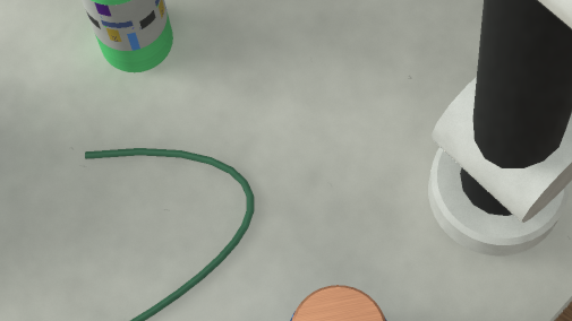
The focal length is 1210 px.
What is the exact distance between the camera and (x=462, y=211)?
0.883 metres

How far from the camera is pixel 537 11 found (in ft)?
1.772

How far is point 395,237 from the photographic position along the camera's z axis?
914mm

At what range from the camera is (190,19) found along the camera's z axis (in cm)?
98.5

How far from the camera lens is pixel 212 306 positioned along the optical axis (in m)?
0.899

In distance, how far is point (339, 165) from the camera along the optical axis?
93.6cm
